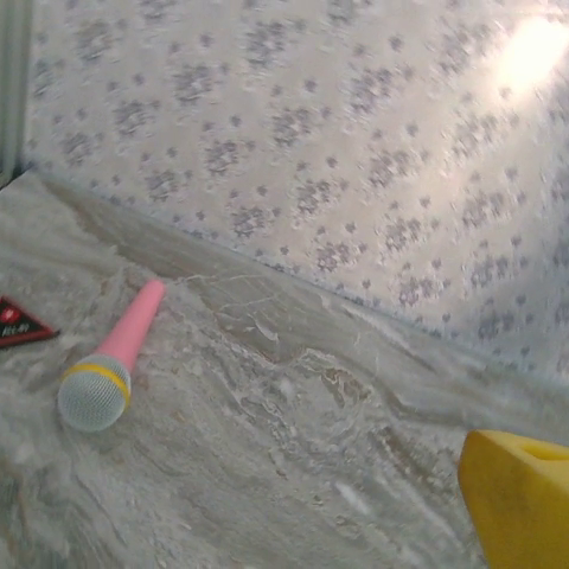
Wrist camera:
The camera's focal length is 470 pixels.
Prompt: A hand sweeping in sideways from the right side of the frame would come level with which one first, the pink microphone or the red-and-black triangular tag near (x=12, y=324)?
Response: The pink microphone

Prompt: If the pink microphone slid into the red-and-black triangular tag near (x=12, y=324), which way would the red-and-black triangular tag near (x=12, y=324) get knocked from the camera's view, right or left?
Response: Left

